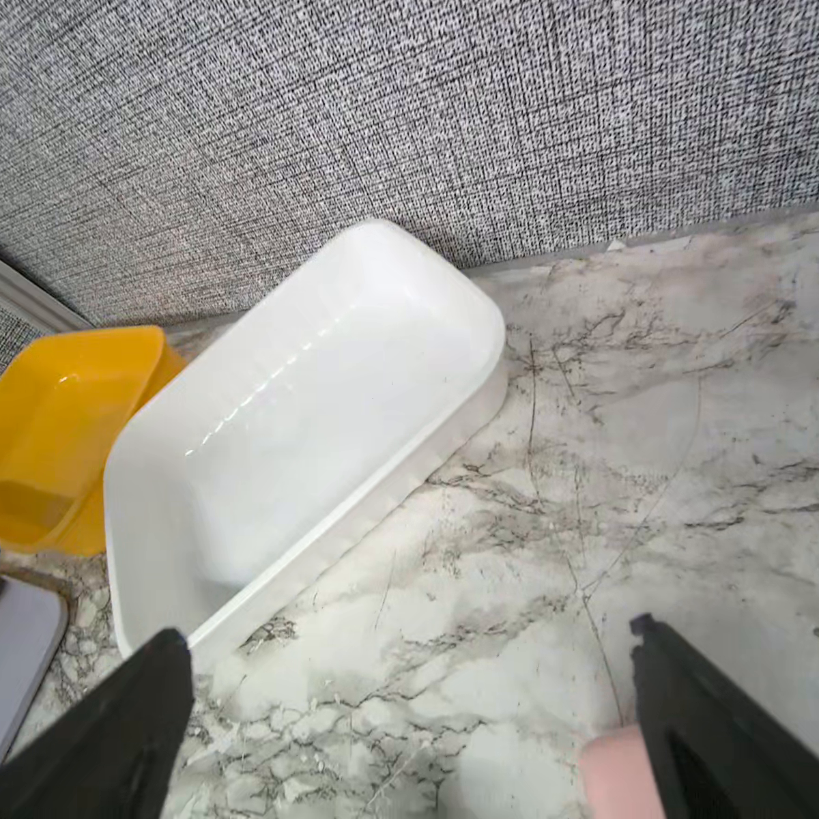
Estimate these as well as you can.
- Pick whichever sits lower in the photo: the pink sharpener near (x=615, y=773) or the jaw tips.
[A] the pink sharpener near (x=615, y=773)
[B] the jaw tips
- [A] the pink sharpener near (x=615, y=773)
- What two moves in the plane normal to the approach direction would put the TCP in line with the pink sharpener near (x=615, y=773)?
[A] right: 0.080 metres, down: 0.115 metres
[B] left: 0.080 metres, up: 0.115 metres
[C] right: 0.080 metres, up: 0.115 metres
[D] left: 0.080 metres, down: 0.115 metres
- [A] right: 0.080 metres, down: 0.115 metres
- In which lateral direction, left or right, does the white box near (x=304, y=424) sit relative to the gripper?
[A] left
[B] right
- [A] left
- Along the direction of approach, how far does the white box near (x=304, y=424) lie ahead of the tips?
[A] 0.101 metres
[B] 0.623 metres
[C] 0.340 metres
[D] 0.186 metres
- [C] 0.340 metres
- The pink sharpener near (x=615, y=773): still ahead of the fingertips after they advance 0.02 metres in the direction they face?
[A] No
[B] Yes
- [B] Yes
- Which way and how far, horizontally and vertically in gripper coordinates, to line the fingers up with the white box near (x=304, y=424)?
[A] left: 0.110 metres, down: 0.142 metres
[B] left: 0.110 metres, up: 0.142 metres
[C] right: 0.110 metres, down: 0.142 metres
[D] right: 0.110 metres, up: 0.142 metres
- [A] left: 0.110 metres, down: 0.142 metres
